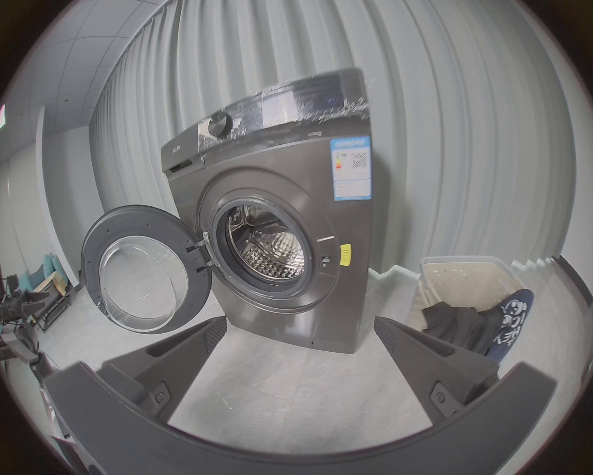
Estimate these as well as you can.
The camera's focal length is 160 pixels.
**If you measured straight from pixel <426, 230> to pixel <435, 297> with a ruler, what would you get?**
54.9 centimetres

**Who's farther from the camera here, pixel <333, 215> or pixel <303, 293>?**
Pixel <303, 293>

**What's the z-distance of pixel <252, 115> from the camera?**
26.1 centimetres

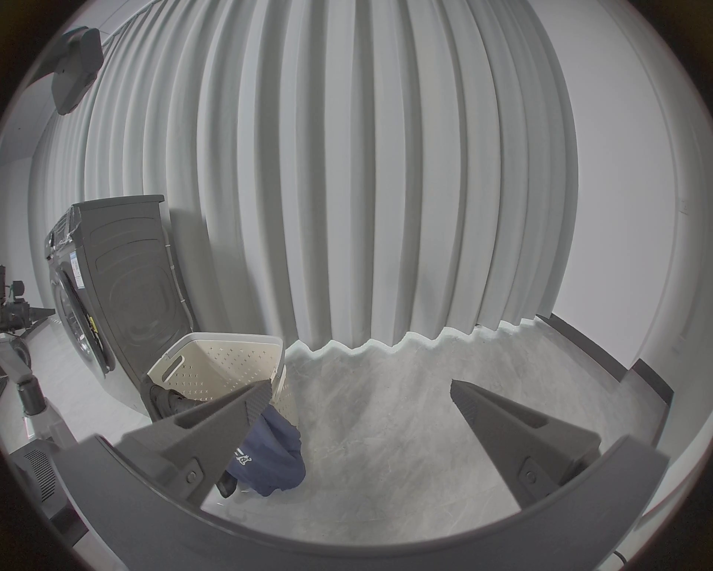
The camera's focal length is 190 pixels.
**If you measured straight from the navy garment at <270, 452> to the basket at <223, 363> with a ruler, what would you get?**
37.1 centimetres

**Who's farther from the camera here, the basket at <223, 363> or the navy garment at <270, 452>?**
The basket

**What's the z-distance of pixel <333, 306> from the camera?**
93.0 centimetres

